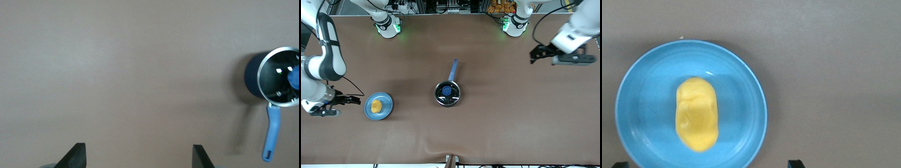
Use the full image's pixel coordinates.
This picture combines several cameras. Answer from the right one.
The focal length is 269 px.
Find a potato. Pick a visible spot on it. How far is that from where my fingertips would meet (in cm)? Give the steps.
Where the fingertips would meet: at (709, 166), depth ~ 16.4 cm
Potato: at (697, 113), depth ~ 30.7 cm
Ahead = object depth - fingertip depth = 30.7 - 16.4 = 14.3 cm
Right of the fingertips ~ -2.3 cm
Down from the fingertips ~ -0.9 cm
Straight-line distance = sqrt(ahead**2 + right**2 + down**2) = sqrt(14.3**2 + (-2.3)**2 + (-0.9)**2) = 14.5 cm
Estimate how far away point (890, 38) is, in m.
0.338
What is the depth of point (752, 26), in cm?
34.6
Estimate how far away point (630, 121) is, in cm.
35.3
